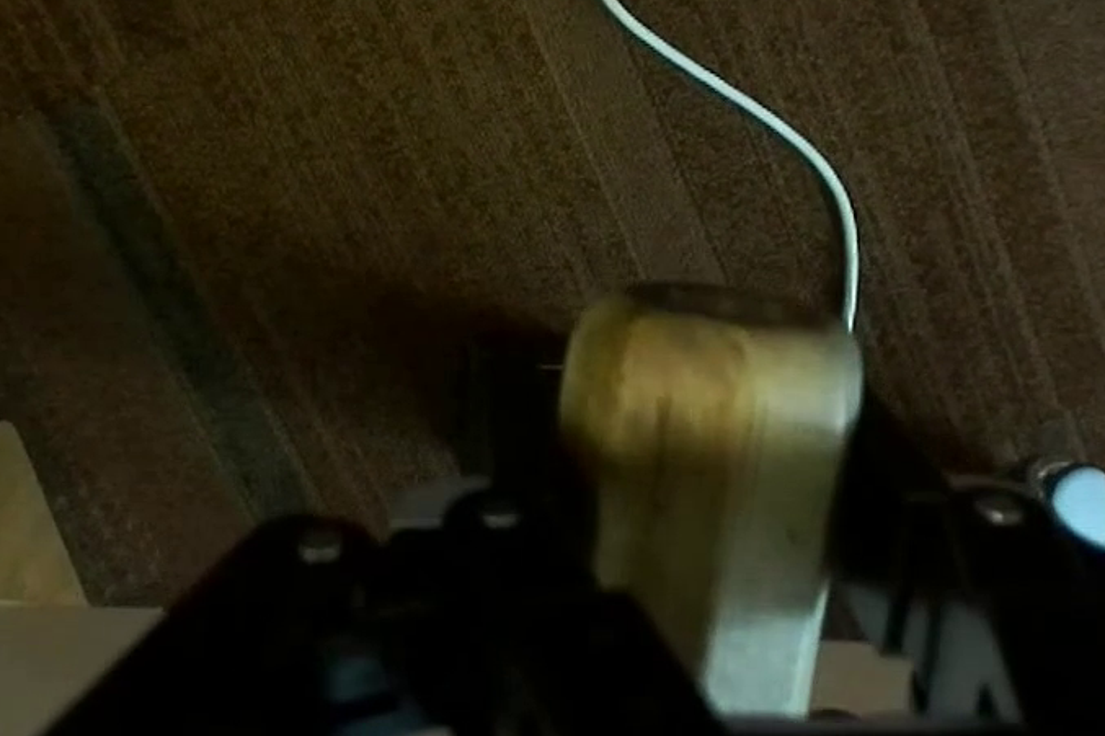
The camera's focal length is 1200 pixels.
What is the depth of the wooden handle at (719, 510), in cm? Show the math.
Physical size ≈ 2.8 cm
Opposite edges: (591, 488), (829, 529)
Apparent size = √((829 − 591)² + (529 − 488)²) = 242 px
Depth = focal length × physical size / apparent size = 1200 × 2.8 / 242 = 13.9 cm
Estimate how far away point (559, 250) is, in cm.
100.4
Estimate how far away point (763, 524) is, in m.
0.138
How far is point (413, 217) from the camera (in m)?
0.983
